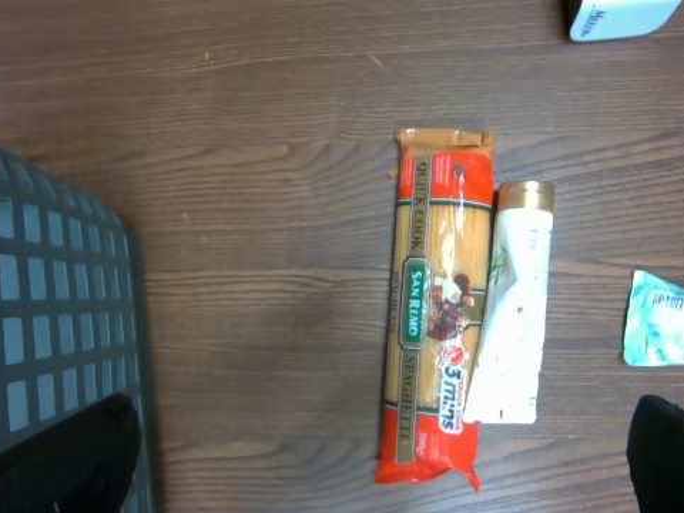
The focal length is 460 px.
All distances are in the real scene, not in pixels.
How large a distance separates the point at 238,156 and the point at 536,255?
0.975 feet

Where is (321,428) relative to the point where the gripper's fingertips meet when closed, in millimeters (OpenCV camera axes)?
(-25, 127, 341)

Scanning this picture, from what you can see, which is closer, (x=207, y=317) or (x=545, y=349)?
(x=545, y=349)

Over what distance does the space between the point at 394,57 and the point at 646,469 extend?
0.446m

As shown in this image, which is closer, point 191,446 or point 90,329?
point 90,329

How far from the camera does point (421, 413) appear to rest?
38.6cm

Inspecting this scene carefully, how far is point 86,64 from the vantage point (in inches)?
19.62

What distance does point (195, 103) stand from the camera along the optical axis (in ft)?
1.571

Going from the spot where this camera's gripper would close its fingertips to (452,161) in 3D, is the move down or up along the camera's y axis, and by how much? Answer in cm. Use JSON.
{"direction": "up", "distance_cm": 11.8}

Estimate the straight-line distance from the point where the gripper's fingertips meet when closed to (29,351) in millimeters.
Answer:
266

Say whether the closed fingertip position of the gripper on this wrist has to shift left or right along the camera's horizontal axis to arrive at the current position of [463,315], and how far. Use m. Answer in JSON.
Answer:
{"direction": "right", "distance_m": 0.099}

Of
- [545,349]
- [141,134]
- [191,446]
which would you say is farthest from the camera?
[141,134]

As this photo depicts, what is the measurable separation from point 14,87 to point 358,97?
1.187 ft

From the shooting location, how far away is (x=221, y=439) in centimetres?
44.7

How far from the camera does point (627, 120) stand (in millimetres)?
422

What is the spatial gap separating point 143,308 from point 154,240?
0.068 m

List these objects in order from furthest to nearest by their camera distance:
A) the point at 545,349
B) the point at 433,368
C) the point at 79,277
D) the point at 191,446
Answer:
the point at 191,446
the point at 545,349
the point at 433,368
the point at 79,277

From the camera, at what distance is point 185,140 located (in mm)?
477

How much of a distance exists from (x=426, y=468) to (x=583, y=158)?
0.317m

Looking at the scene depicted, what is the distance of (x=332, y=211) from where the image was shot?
451 millimetres

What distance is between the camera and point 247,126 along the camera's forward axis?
470 millimetres

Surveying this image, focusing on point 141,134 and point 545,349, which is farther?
point 141,134

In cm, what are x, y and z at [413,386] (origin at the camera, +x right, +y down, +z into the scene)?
(6.2, 11.1, 39.2)

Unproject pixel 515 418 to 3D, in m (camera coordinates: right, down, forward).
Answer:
(0.154, 0.143, 0.398)

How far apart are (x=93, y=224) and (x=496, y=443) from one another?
391 mm

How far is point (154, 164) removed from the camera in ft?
1.571

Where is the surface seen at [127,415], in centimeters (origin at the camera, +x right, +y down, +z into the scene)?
(-4.2, 3.1, 9.3)
